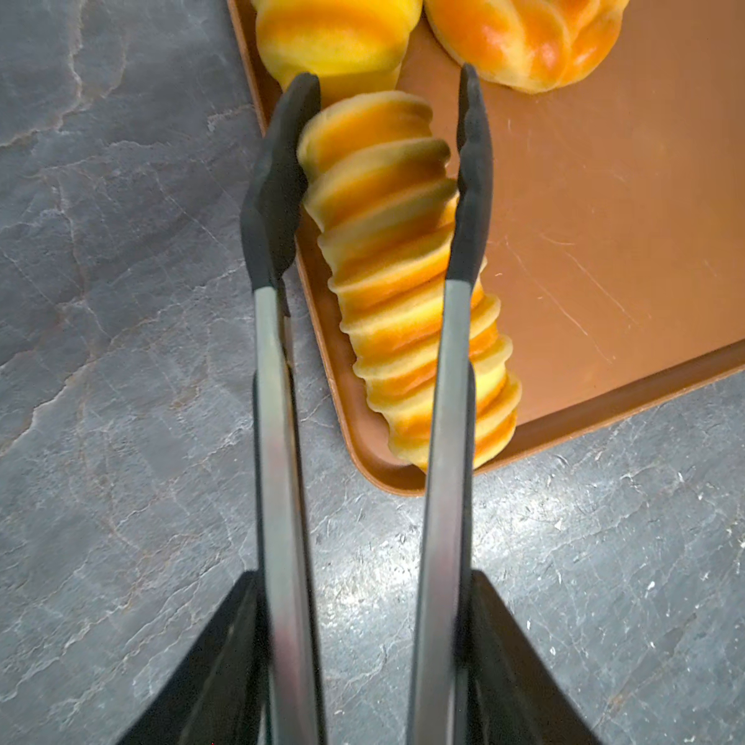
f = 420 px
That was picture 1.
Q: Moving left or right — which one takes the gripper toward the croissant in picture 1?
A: Right
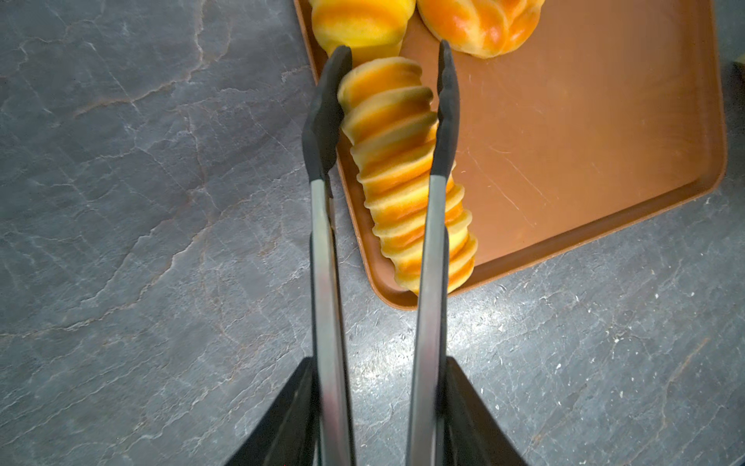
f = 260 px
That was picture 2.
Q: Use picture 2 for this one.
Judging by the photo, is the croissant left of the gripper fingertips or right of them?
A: Right
